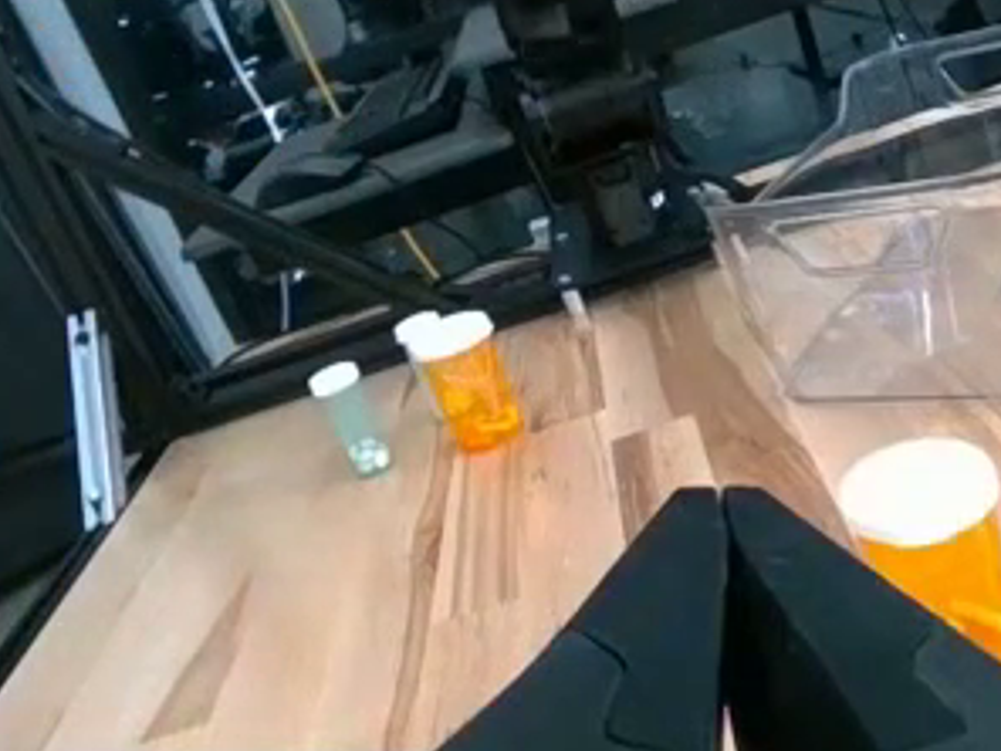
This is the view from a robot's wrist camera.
The white cap at pixel (918, 492): how wide? No need to be exact.
Answer:
0.04 metres
